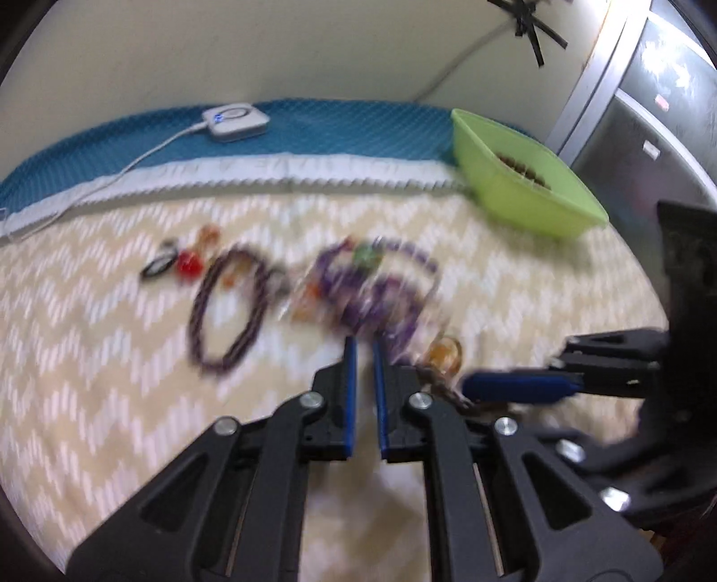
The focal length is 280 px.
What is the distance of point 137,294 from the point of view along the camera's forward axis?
0.375 ft

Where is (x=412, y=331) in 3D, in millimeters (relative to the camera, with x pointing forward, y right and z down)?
(138, 26, 25)

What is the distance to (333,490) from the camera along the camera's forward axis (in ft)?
0.290

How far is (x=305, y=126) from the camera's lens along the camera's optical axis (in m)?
0.262

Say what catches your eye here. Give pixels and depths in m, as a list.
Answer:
- green bin [529, 197]: 0.185 m

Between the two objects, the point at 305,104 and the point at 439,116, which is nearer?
the point at 305,104

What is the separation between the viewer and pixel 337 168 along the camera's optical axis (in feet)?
0.704

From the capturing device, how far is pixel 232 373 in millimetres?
108

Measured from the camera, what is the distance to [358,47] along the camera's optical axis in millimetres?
254

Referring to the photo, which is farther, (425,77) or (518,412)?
(425,77)

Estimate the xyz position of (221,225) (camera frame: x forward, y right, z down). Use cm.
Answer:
(15.5, -8.8, -3.6)

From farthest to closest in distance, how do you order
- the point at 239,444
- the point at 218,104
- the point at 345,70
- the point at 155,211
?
the point at 345,70 > the point at 218,104 > the point at 155,211 > the point at 239,444

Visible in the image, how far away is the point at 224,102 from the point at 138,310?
28.6 centimetres

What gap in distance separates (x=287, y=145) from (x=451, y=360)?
0.737 ft

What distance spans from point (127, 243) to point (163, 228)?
0.028m

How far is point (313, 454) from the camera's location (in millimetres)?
65

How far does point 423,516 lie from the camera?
0.086 m

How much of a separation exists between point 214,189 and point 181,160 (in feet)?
0.223
